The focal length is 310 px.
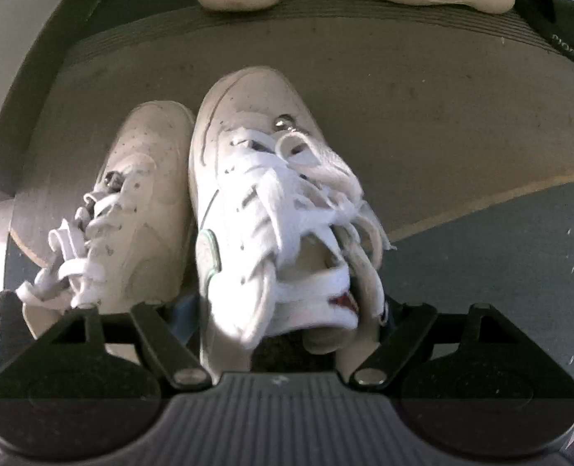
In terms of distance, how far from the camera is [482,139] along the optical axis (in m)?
0.248

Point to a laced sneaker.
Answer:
(260, 190)

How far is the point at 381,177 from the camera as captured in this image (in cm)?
24.8

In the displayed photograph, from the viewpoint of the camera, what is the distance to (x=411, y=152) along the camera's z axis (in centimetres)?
25.1

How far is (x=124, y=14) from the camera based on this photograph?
33.9 centimetres

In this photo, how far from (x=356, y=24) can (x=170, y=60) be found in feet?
0.734

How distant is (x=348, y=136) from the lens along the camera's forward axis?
0.847 feet

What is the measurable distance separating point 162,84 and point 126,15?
0.686ft

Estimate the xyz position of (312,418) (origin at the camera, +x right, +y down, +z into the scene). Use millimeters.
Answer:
(5, 34, 48)

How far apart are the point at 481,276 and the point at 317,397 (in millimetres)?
230

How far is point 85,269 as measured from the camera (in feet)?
0.428

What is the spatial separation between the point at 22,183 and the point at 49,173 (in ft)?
0.186

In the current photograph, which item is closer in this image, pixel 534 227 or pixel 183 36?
pixel 534 227

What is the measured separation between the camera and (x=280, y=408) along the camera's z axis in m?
0.051

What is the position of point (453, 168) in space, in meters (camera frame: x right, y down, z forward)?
(0.151, -0.057, 0.244)

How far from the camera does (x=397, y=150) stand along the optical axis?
0.252 m
